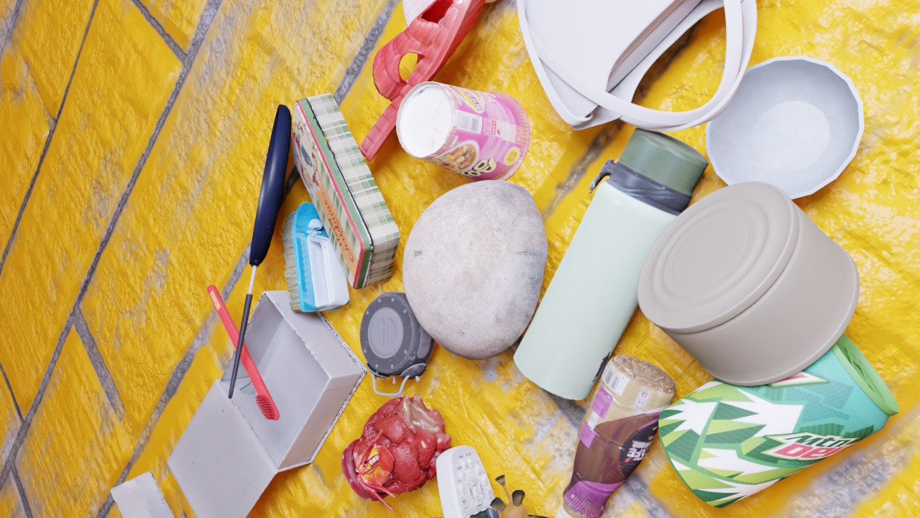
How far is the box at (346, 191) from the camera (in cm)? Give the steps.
Edges: (301, 99), (385, 280)
Real size across the line of sight ≈ 22.5 cm
Size in the image = √((385 − 301)² + (280 − 99)²) = 200 px
Focal length ≈ 660 px
Distance = focal length × real size / size in the image = 660 × 22.5 / 200 = 74.2 cm
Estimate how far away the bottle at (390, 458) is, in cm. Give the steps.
Edges: (433, 409), (360, 496)
Real size across the line of sight ≈ 12.0 cm
Size in the image = √((433 − 360)² + (496 − 409)²) = 114 px
Distance = focal length × real size / size in the image = 660 × 12.0 / 114 = 69.5 cm
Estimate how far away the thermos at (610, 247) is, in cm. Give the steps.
Edges: (669, 135), (542, 389)
Real size across the line of sight ≈ 24.2 cm
Size in the image = √((669 − 542)² + (389 − 135)²) = 284 px
Distance = focal length × real size / size in the image = 660 × 24.2 / 284 = 56.2 cm
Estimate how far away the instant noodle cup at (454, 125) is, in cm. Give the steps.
Edges: (395, 130), (530, 130)
Real size across the line of sight ≈ 13.1 cm
Size in the image = 530 − 395 = 135 px
Distance = focal length × real size / size in the image = 660 × 13.1 / 135 = 64.0 cm
